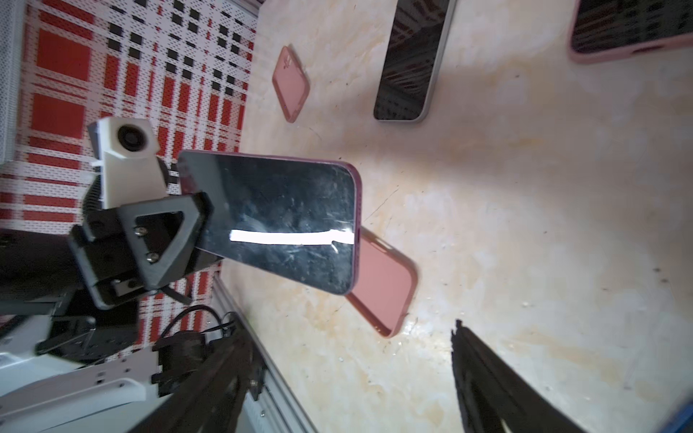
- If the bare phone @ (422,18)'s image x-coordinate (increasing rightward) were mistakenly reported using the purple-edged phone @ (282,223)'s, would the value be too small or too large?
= too small
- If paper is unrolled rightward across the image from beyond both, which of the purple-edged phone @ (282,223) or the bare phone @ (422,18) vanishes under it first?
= the purple-edged phone
